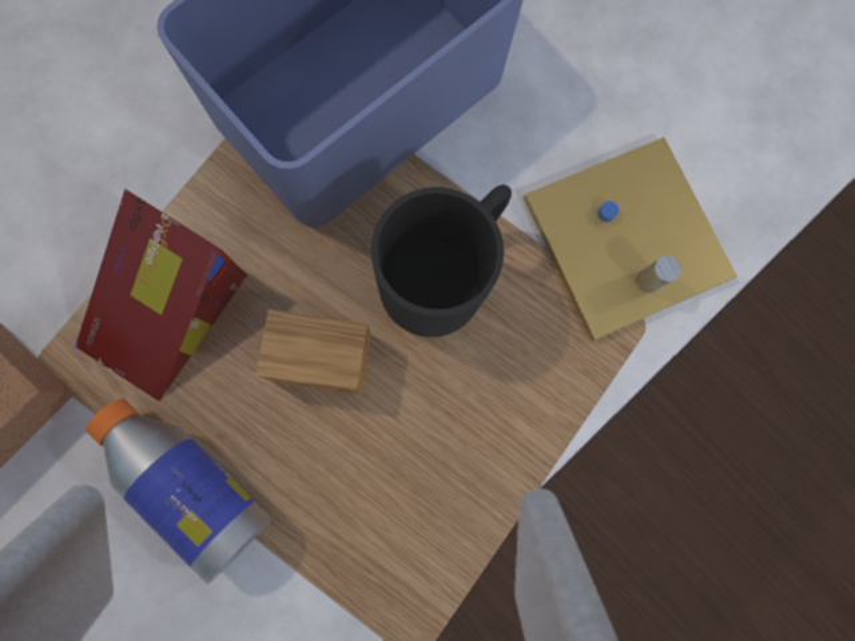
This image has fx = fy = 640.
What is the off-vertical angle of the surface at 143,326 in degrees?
57
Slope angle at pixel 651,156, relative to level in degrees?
0
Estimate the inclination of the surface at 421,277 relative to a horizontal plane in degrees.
0
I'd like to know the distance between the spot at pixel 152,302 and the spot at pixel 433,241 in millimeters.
198
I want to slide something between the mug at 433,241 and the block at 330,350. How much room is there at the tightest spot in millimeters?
18
